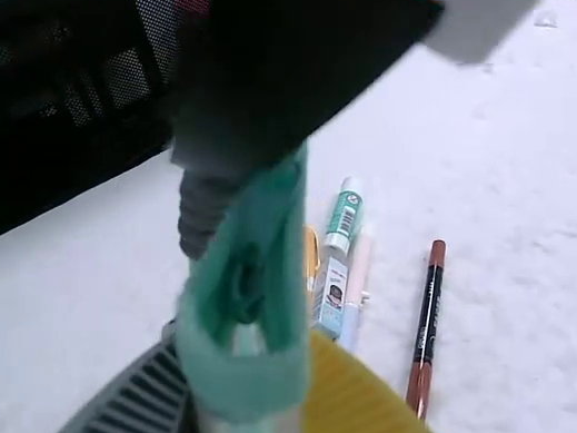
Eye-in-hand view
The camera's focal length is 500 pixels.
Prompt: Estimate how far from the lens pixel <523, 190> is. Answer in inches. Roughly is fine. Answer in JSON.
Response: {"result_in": 15}

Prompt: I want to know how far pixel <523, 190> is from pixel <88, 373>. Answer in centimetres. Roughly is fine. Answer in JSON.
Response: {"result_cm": 34}

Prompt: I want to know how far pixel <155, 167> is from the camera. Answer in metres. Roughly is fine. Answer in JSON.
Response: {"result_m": 0.49}

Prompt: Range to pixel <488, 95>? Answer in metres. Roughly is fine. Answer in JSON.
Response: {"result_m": 0.47}

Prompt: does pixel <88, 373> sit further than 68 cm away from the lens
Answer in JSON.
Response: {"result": false}

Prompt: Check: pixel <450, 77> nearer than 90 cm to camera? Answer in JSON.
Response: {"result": true}

